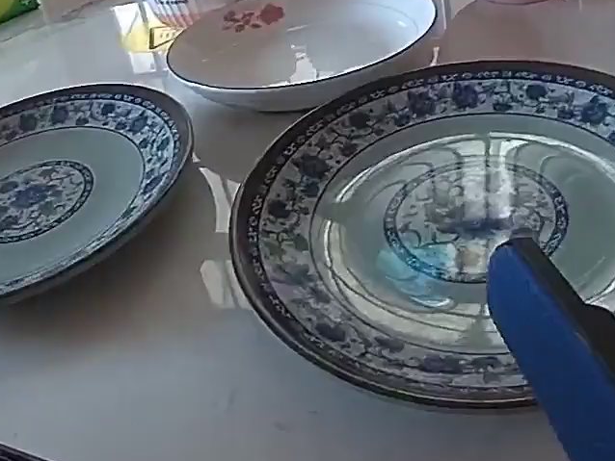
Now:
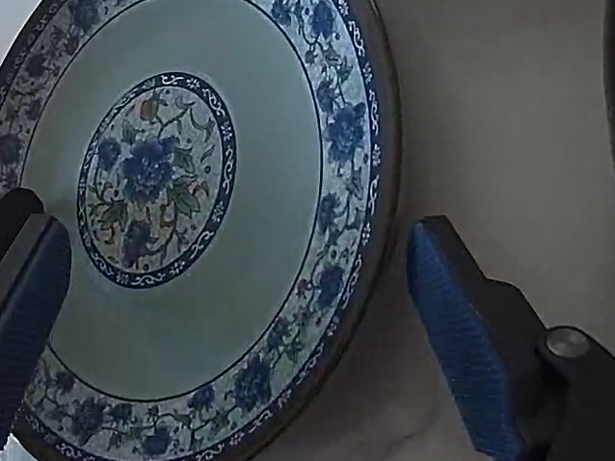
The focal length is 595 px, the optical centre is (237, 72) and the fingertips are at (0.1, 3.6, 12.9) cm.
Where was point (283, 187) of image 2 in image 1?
[107, 211]
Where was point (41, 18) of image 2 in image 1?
out of view
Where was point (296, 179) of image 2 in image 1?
[117, 207]
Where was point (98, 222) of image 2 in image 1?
out of view
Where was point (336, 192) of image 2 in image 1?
[140, 203]
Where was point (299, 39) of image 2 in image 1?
[147, 154]
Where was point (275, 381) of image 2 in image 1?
[58, 268]
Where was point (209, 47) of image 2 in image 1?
[96, 153]
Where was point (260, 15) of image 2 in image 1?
[131, 144]
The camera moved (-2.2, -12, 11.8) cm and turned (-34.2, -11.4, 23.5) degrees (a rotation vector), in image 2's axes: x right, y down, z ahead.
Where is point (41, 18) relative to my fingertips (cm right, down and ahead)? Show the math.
Same point in image 1: out of view, so can't triangulate
Depth: about 25.1 cm
Right of the camera: about -8.6 cm
Down from the camera: about -2.4 cm
From the fingertips = (right, down, depth) - fingertips = (-8.6, -2.4, 25.1) - (0.1, 3.6, 12.9) = (-8.7, -6.0, 12.2) cm
Between the fingers? no
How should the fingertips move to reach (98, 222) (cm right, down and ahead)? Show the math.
Same point in image 1: out of view, so can't triangulate
Depth: about 20.4 cm
Right of the camera: about -4.9 cm
Down from the camera: about 5.4 cm
From the fingertips = (right, down, depth) - fingertips = (-4.9, 5.4, 20.4) - (0.1, 3.6, 12.9) = (-5.0, 1.8, 7.5) cm
Between the fingers? no
